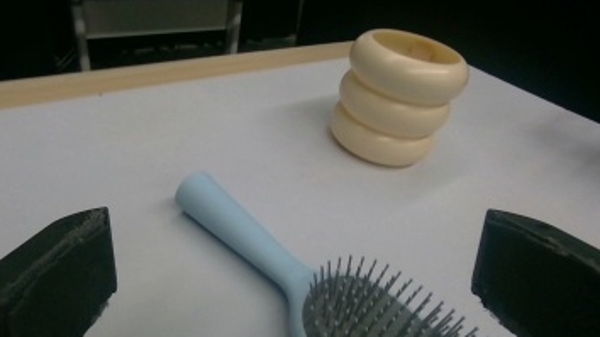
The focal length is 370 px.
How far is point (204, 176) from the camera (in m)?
0.254
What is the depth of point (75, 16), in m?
1.399
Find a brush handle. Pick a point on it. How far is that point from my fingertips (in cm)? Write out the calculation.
Where the fingertips would meet: at (292, 220), depth ≈ 11.4 cm
Brush handle: at (204, 200), depth ≈ 24.2 cm
Forward = object depth - fingertip depth = 24.2 - 11.4 = 12.8 cm
Right of the fingertips ≈ -4.7 cm
Down from the fingertips ≈ -0.5 cm
Distance = √(forward² + right² + down²) = √(12.8² + (-4.7)² + (-0.5)²) = 13.6 cm
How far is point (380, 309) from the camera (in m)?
0.193
